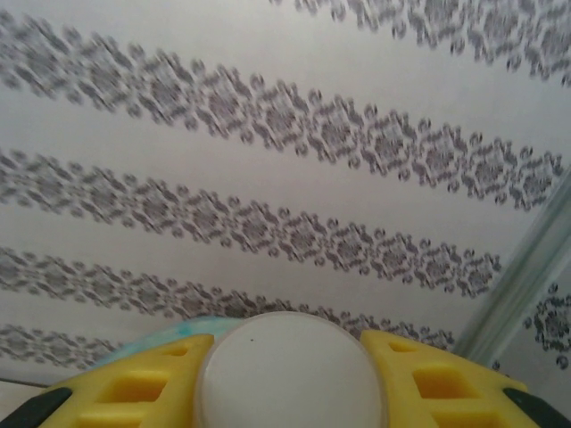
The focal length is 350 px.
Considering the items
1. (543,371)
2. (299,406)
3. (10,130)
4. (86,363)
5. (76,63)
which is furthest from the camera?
(86,363)

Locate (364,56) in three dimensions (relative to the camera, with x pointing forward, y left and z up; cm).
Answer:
(33.8, -7.6, 15.6)

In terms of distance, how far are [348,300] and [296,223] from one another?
0.138 m

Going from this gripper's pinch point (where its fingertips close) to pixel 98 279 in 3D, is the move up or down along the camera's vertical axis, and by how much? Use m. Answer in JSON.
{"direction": "down", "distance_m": 0.046}

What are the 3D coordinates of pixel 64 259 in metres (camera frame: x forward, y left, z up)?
(0.442, 0.281, -0.054)

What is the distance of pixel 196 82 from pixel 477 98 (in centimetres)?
28.5

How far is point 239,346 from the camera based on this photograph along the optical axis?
0.257 feet

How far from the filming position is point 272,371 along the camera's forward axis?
69 mm

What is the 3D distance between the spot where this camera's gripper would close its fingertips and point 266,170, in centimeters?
31.1

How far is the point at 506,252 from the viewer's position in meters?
0.439

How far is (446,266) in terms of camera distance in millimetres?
449

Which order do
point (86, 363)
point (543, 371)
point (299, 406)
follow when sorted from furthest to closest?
1. point (86, 363)
2. point (543, 371)
3. point (299, 406)

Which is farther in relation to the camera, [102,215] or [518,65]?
[102,215]

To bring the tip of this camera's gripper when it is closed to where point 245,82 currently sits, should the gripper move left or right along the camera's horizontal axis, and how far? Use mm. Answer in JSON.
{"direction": "left", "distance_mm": 40}

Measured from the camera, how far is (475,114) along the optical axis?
36.2 centimetres

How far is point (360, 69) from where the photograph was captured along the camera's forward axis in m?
0.343

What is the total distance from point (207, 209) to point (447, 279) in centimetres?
32.0

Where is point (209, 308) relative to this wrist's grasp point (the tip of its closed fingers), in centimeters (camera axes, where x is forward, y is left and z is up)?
(38.6, 10.5, -8.8)

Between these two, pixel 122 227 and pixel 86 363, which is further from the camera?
pixel 86 363

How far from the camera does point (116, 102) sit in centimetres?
35.5

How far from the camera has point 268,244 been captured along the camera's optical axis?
435mm

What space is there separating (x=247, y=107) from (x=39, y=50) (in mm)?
204

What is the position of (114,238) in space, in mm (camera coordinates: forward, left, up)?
(429, 210, -25)

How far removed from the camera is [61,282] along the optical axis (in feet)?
1.500

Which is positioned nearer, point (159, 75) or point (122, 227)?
point (159, 75)

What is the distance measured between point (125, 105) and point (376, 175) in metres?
0.276

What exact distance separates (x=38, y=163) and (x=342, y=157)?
335 millimetres
